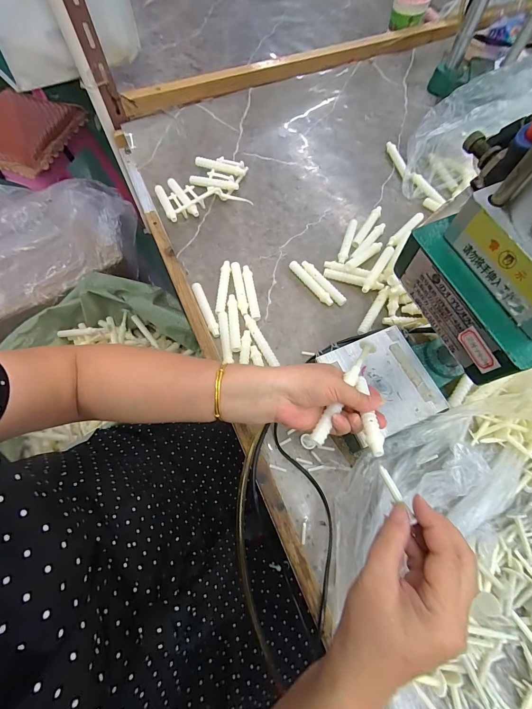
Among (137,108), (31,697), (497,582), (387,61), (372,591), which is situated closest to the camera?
(31,697)

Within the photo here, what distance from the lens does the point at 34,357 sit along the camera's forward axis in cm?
28.3

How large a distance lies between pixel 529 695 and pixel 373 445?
0.980ft

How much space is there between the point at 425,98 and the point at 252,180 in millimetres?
453

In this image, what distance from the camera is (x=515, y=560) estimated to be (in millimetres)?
343

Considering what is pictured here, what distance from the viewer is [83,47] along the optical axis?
50.8 centimetres

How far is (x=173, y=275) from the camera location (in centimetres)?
47.5

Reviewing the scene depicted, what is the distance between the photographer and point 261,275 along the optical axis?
1.657 ft

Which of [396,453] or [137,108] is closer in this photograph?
[396,453]

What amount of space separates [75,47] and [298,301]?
1.765 feet

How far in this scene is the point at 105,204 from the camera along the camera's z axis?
29.75 inches

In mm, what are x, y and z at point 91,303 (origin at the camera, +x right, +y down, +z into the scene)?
(-394, -115, 706)

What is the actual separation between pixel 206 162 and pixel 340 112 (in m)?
0.32

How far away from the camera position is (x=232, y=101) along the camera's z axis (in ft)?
2.09

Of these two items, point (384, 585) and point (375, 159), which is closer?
point (384, 585)

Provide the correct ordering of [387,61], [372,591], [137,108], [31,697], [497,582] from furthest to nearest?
[387,61] > [137,108] > [497,582] > [372,591] > [31,697]

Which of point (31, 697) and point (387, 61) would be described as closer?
point (31, 697)

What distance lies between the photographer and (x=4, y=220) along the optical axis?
2.309 feet

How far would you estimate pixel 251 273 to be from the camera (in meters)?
0.49

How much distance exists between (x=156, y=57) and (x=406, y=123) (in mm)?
551

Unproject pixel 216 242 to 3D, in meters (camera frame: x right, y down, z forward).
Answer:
(-0.083, -0.186, 0.523)

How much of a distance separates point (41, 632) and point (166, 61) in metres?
0.93

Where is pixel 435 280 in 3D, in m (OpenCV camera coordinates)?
(0.096, -0.042, 0.177)
